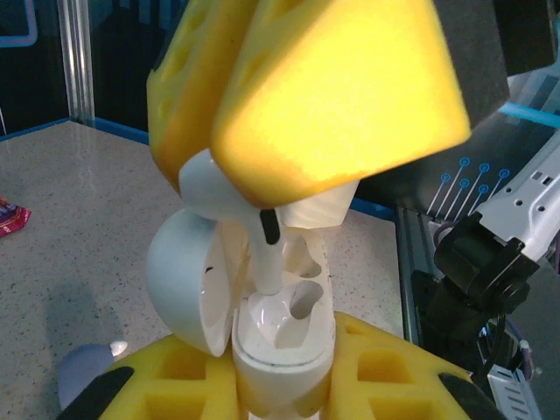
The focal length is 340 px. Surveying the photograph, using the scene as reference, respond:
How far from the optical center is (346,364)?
0.06 m

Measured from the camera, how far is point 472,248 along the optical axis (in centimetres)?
34.2

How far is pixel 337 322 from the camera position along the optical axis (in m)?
0.08

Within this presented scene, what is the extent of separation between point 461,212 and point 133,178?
0.62 m

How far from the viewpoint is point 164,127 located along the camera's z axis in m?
0.06

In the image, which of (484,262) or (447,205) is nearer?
(484,262)

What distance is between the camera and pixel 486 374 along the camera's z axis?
36.5cm

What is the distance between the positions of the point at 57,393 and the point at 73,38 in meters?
0.69

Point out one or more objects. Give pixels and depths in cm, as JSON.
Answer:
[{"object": "white charging case", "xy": [281, 346], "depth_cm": 6.1}, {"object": "wireless bluetooth earbuds", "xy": [265, 258], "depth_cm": 6.4}]

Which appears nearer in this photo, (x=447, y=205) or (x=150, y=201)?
(x=150, y=201)

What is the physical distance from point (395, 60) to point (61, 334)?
0.37 meters

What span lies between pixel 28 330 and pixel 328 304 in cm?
35.7

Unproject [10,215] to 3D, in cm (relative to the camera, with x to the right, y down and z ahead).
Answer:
(-32.3, 0.7, 40.5)

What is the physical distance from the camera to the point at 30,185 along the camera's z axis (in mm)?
501

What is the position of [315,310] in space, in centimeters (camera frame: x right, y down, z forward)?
(0.7, 2.0, 6.6)

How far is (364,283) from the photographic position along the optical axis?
0.47 m

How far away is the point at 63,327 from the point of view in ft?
1.06
